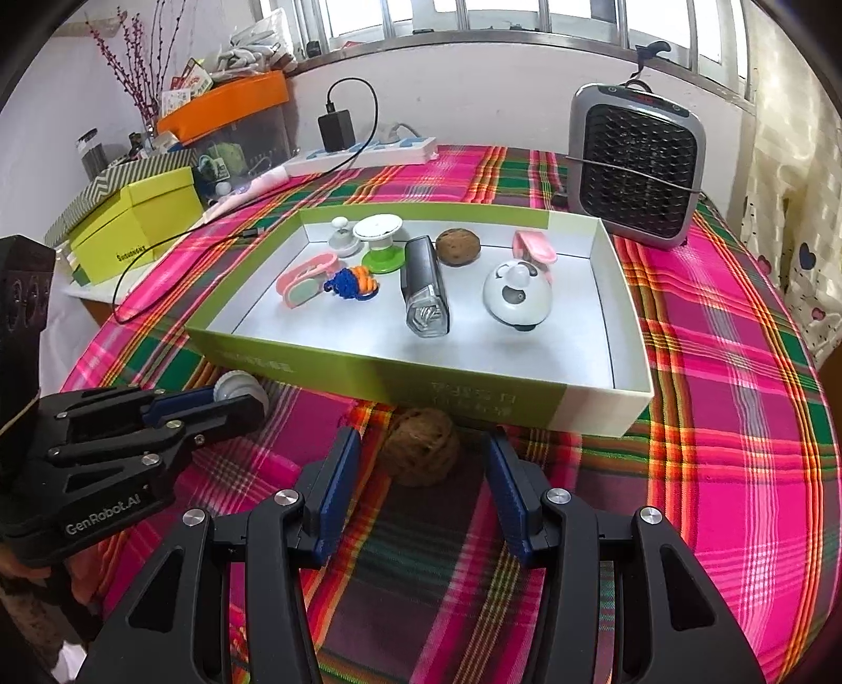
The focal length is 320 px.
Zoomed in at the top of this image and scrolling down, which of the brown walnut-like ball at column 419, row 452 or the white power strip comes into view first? the white power strip
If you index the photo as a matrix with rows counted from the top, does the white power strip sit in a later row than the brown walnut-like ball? no
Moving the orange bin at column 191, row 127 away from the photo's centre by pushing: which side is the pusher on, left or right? right
